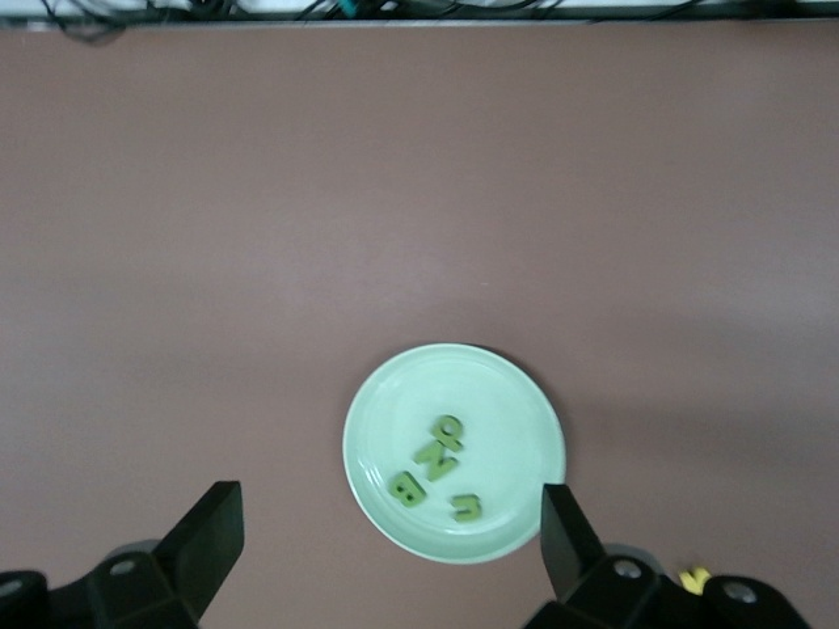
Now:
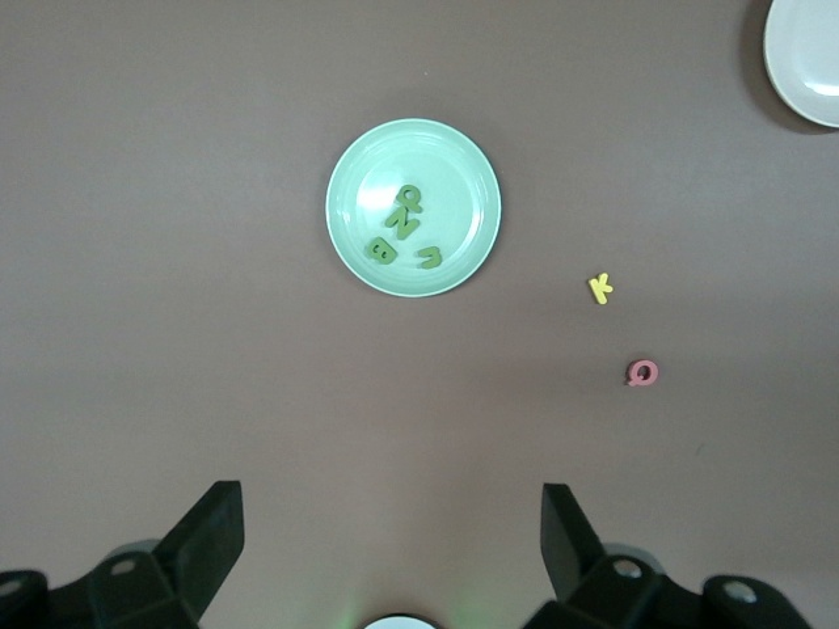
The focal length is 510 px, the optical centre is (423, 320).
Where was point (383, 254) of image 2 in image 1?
[408, 496]
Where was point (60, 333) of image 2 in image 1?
[51, 510]
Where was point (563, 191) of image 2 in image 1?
[652, 452]
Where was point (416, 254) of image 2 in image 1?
[449, 500]
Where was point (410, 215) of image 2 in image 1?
[447, 453]
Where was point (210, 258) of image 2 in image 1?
[213, 459]
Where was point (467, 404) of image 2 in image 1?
out of view
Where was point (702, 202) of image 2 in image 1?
out of view
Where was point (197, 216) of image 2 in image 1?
[206, 410]
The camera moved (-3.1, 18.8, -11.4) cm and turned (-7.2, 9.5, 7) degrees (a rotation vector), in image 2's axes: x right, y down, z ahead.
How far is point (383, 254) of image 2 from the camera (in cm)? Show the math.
In image 1: (408, 496)
Lens distortion: small
With the camera's turn undone = (408, 496) rotated by (7.2, -9.5, -7) degrees = (342, 435)
Shift in y = 435 - 254 = 181 px
Pixels from centre = 435 - 320 = 115 px
Depth = (focal length * move down - pixels from centre * move ahead) / shift = (510 * 18.8 - 115 * (-11.4)) / 181 = (9588 - (-1311)) / 181 = 10899 / 181 = 60.2 cm
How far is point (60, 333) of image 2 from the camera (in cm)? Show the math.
In image 1: (51, 510)
Lens distortion: small
With the camera's turn undone = (51, 510) rotated by (7.2, -9.5, -7) degrees = (-48, 514)
Shift in y = 514 - 333 = 181 px
Pixels from centre = 514 - 320 = 194 px
Depth = (focal length * move down - pixels from centre * move ahead) / shift = (510 * 18.8 - 194 * (-11.4)) / 181 = (9588 - (-2211.6)) / 181 = 11799.6 / 181 = 65.2 cm
